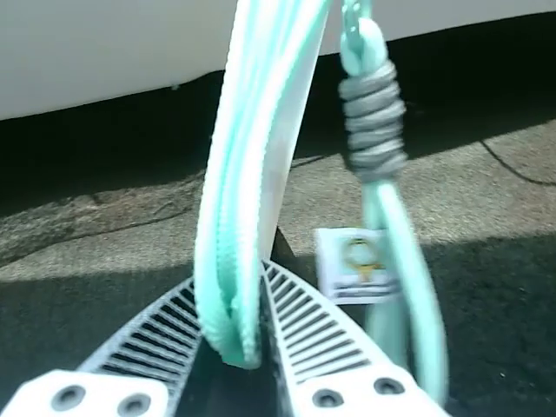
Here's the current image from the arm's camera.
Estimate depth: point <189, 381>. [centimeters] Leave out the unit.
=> 8.0
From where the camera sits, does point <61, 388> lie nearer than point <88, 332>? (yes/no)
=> Yes
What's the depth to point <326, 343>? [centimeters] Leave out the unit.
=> 8.5
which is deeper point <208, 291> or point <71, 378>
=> point <208, 291>
